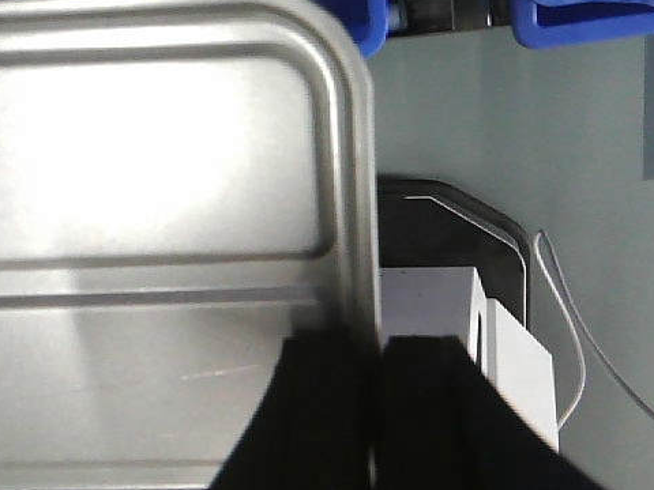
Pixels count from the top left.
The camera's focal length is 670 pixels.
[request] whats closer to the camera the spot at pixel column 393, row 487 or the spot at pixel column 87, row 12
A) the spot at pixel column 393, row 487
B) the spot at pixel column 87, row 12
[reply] A)
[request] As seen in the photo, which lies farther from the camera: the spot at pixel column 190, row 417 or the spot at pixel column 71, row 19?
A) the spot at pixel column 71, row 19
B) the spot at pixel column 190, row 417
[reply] B)
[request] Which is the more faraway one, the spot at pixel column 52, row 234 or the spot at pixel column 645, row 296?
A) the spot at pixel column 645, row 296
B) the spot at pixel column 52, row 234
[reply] A)
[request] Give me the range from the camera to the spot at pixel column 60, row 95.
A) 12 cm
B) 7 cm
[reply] A)
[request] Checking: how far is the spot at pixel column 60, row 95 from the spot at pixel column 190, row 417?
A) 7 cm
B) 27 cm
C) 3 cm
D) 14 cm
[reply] A)
